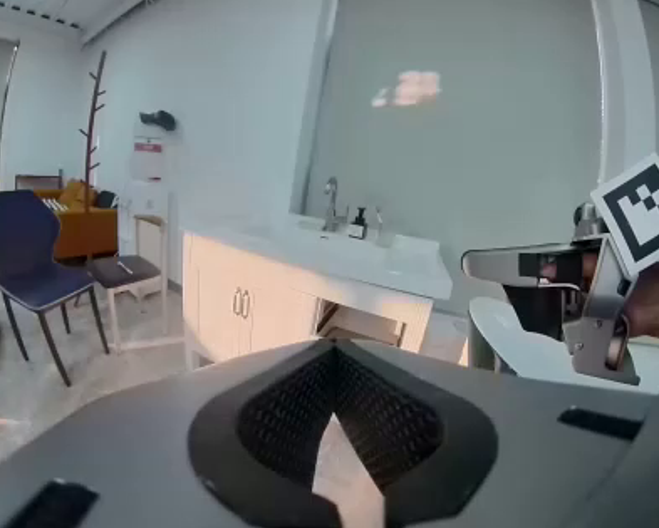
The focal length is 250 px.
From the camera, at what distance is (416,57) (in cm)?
99.9

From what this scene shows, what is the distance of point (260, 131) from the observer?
127.7cm

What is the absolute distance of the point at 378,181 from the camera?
1249 millimetres

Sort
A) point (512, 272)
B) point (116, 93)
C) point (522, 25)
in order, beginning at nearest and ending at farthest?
1. point (512, 272)
2. point (522, 25)
3. point (116, 93)

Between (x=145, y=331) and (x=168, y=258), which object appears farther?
(x=168, y=258)

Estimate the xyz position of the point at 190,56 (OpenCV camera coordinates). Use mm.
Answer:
(-1083, -1524, 1357)

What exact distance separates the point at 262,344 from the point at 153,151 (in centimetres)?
156.0

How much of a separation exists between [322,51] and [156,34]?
1.867 meters

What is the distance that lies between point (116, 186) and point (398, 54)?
279.5cm

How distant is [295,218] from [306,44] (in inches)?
38.62

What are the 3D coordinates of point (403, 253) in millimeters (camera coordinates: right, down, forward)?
(317, -38, 1073)

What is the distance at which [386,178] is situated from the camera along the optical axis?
4.035 ft

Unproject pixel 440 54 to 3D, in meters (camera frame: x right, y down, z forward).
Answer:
(0.585, -1.050, 0.953)

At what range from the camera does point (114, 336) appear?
3.707ft

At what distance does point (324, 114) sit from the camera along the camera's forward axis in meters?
1.253

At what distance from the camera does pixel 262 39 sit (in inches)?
44.31

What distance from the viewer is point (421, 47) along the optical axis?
3.186ft

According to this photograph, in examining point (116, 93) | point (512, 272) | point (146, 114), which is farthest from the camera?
point (116, 93)

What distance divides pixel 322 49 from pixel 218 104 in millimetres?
762

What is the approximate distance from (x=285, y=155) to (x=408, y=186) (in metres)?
0.670

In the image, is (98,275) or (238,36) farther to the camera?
(238,36)

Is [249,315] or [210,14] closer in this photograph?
[249,315]

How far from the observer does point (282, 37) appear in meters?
1.081
